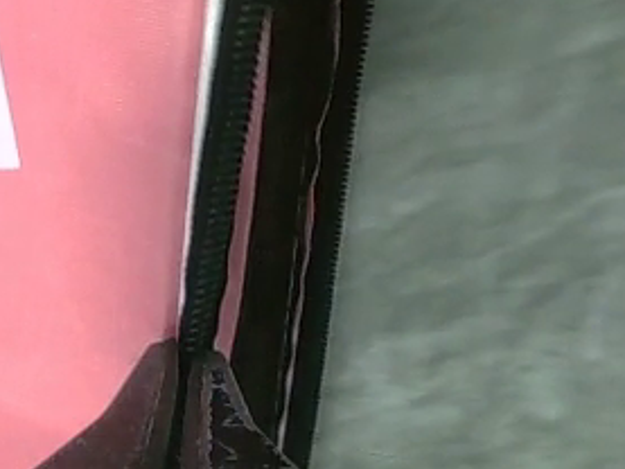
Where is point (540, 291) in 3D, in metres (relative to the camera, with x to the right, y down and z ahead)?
(0.060, 0.015, 0.242)

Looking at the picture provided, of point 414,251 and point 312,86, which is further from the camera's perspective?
point 414,251

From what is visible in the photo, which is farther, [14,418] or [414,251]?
[414,251]

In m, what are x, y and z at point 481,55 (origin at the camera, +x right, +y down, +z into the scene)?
(0.039, -0.042, 0.213)

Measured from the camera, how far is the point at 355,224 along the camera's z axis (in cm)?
23.1

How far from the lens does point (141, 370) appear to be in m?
0.13

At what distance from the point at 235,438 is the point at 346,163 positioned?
12.8 centimetres

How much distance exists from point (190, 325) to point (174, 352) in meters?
0.01

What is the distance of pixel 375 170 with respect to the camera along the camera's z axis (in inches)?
8.83

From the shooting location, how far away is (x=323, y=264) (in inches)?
9.08

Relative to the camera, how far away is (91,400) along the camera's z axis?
17.8 centimetres

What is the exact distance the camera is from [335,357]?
249 mm

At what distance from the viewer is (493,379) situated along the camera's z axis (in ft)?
0.83

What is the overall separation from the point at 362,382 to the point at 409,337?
20 millimetres

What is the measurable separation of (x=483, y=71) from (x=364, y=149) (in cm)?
3.4

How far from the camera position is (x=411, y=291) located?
0.788 feet

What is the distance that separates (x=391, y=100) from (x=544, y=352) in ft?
0.28

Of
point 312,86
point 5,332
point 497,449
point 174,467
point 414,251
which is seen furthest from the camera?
point 497,449

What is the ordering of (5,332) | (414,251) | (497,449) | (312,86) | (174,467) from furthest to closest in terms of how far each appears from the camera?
(497,449) > (414,251) > (312,86) > (5,332) > (174,467)

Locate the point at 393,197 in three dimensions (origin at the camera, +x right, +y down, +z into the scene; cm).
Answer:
(2.0, -0.9, 22.8)

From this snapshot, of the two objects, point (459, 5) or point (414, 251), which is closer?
point (459, 5)

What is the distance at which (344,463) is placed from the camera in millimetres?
266
